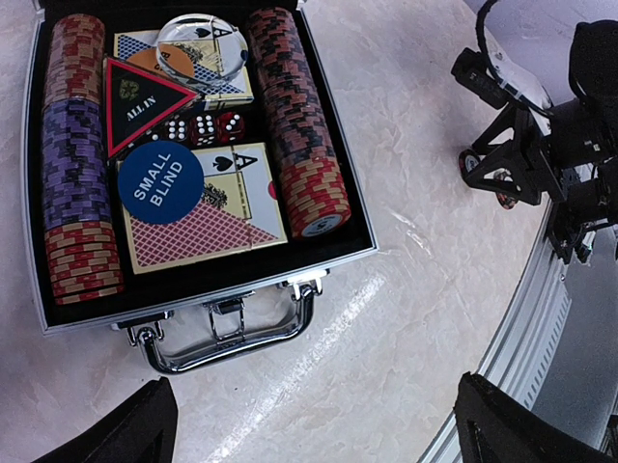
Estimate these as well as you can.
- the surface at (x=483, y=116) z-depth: 36.8 cm
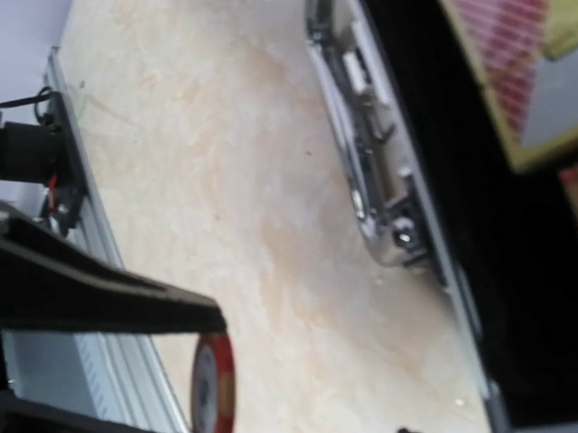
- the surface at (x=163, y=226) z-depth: 28.1 cm
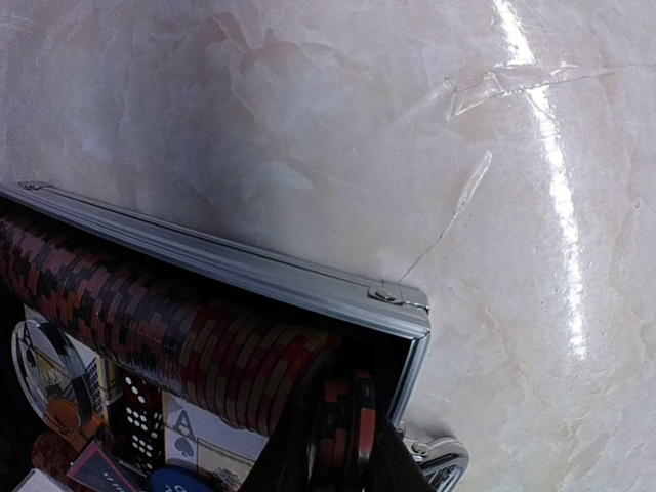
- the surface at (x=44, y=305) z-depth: 10.6 cm
